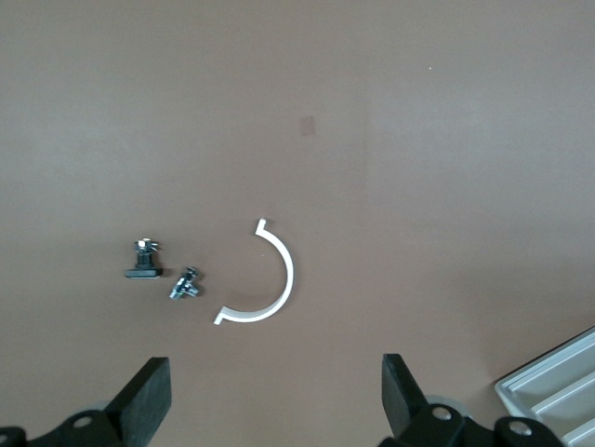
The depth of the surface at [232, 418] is 652mm.
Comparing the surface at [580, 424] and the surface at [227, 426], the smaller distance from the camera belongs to the surface at [580, 424].
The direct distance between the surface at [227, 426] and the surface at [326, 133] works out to 549mm.
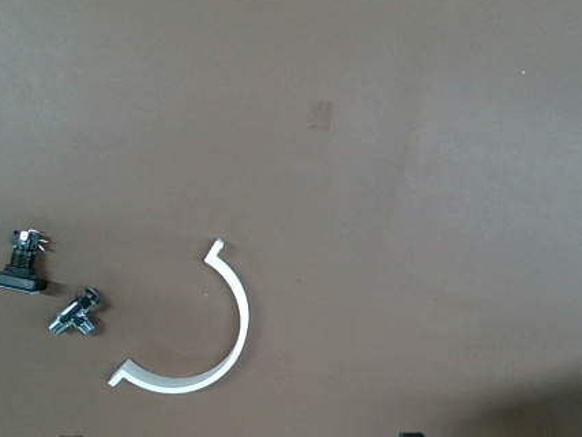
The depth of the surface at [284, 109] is 548mm.
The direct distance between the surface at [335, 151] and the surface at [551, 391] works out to 359mm.
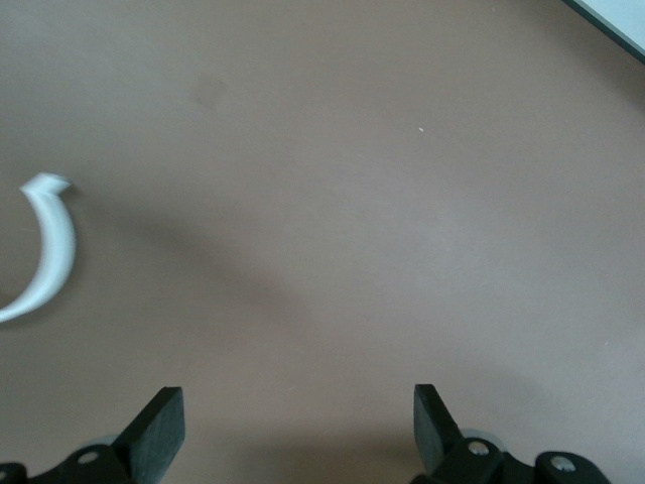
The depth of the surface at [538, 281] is 428mm.
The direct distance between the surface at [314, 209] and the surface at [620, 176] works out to 335mm.
